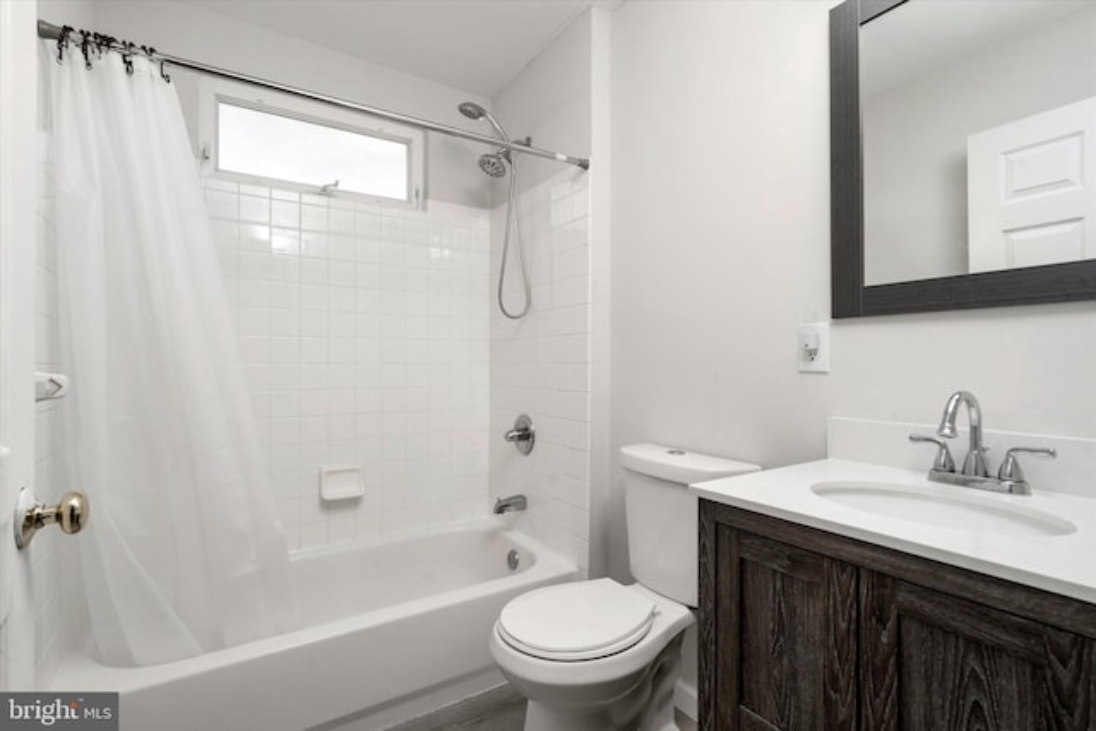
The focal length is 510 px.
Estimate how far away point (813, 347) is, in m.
1.290
